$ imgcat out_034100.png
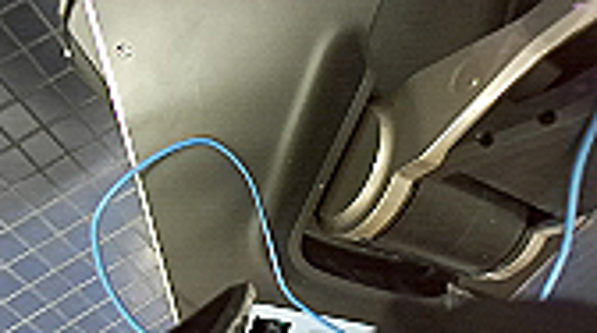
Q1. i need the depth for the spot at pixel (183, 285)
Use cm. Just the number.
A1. 28.3

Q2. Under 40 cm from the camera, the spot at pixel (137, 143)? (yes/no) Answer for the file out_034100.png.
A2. Yes.

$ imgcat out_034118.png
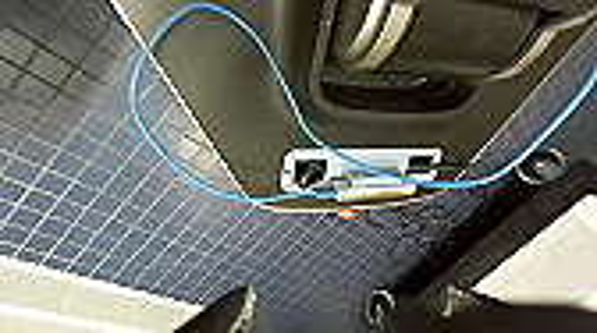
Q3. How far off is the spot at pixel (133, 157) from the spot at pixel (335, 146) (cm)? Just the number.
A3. 45.4

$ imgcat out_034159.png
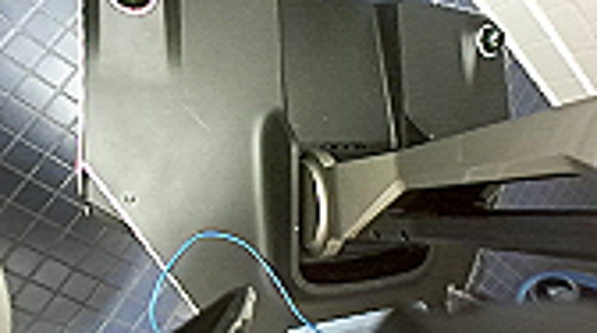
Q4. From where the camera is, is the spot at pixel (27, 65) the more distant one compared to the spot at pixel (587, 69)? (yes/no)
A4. No.

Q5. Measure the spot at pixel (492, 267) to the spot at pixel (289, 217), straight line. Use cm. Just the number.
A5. 91.7

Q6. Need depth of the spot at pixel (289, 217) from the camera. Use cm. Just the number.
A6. 36.8

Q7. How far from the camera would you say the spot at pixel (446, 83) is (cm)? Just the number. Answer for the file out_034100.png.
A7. 20.6

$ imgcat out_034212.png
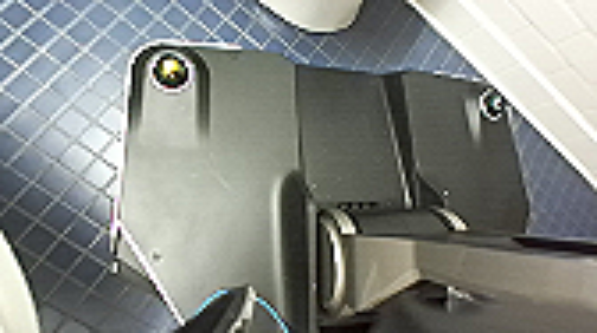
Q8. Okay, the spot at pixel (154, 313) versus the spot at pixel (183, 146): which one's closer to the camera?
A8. spot at pixel (183, 146)

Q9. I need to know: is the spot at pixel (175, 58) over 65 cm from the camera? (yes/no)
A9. No.

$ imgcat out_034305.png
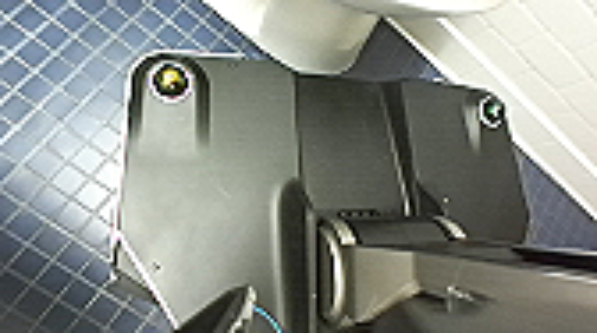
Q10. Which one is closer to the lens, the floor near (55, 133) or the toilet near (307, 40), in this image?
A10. floor

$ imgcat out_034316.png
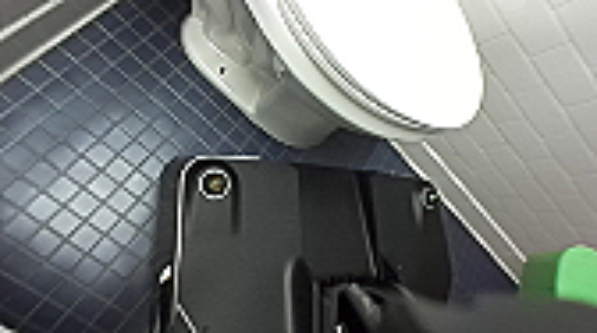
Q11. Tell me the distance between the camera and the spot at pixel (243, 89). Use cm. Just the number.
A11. 90.6

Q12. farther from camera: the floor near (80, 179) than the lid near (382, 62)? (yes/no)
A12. Yes.

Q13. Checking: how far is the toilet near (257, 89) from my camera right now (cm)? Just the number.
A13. 92.5

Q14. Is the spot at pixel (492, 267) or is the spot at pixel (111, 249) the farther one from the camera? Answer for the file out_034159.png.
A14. spot at pixel (492, 267)

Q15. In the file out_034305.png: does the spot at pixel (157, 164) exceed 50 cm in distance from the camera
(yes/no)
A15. No.

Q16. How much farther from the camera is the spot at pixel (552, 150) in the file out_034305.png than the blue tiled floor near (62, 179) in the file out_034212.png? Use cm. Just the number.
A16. 39.4

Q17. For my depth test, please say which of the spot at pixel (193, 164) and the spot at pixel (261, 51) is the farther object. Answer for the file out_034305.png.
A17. spot at pixel (261, 51)

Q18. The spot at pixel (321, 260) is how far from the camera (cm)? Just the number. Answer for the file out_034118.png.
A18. 99.7

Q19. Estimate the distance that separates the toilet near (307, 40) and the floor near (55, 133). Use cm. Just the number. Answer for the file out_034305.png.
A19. 57.0

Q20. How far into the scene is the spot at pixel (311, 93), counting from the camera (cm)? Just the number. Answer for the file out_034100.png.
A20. 28.2

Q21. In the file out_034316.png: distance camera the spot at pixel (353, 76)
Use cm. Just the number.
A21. 47.5

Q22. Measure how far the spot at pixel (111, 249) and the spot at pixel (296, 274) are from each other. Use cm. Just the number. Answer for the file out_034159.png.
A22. 43.4

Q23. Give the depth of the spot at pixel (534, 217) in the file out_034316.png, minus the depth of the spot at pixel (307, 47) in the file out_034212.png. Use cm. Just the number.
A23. 28.9

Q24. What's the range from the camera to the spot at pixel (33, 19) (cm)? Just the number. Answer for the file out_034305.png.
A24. 64.9

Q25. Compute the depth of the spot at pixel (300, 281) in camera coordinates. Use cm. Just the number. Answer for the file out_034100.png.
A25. 31.3

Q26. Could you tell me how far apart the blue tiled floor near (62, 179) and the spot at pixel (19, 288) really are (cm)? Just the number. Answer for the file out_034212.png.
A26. 42.8

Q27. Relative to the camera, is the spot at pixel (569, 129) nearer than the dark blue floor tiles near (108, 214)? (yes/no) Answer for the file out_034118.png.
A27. No.

